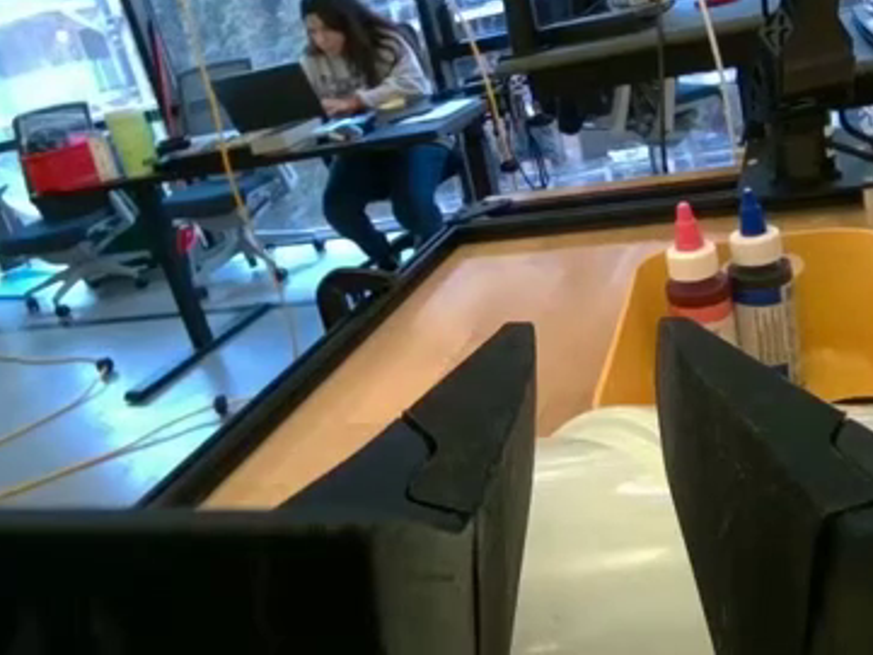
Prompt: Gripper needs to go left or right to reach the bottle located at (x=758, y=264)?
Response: Right.

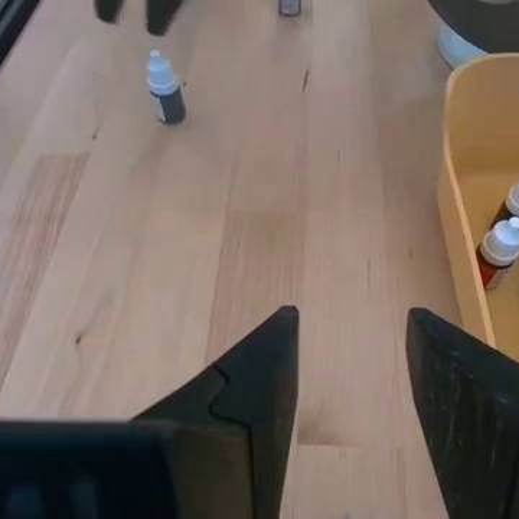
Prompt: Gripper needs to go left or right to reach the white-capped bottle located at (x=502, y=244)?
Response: Right.

